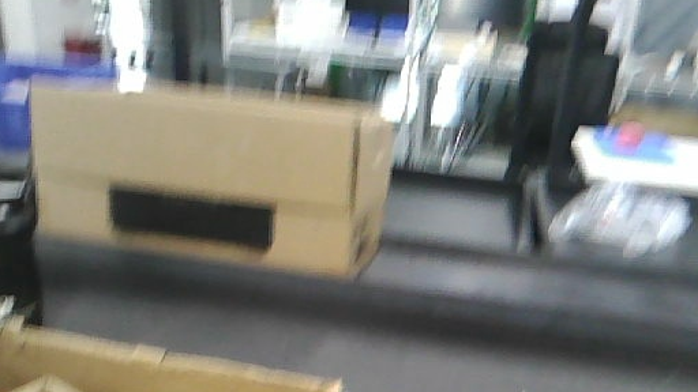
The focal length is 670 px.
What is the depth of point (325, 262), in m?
0.97
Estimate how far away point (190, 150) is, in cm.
93.8
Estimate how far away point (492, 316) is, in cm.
93.1
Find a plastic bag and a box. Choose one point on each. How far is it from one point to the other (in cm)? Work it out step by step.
Plastic bag: at (630, 218), depth ≈ 160.4 cm
Box: at (241, 177), depth ≈ 93.9 cm
Difference across the image ≈ 78.6 cm
Depth difference = 160.4 - 93.9 = 66.5 cm
Total distance = √(difference across the image² + depth difference²) = √(78.6² + 66.5²) = 103.0 cm
